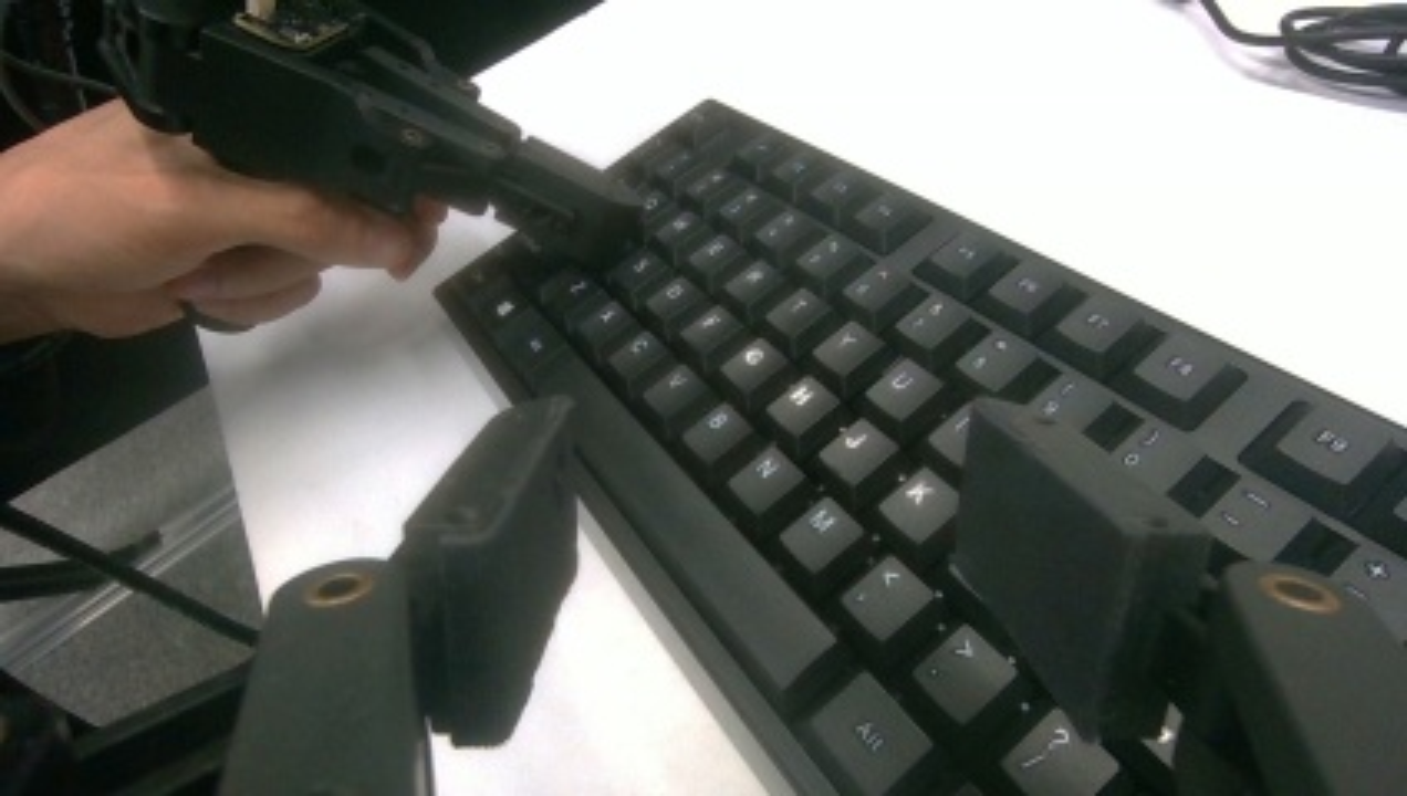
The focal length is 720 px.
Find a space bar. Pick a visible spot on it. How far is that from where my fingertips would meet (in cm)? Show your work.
Where the fingertips would meet: at (759, 440), depth: about 11.2 cm
Space bar: at (758, 618), depth: about 14.4 cm
Ahead = object depth - fingertip depth = 14.4 - 11.2 = 3.2 cm
Right of the fingertips: about 0.2 cm
Down from the fingertips: about 3.8 cm
Straight-line distance = sqrt(ahead^2 + right^2 + down^2) = sqrt(3.2^2 + 0.2^2 + 3.8^2) = 5.0 cm
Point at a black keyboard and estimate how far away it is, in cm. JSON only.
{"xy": [774, 356], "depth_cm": 18.2}
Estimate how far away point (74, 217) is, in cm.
19.5
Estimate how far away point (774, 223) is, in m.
0.213
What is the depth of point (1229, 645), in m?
0.060
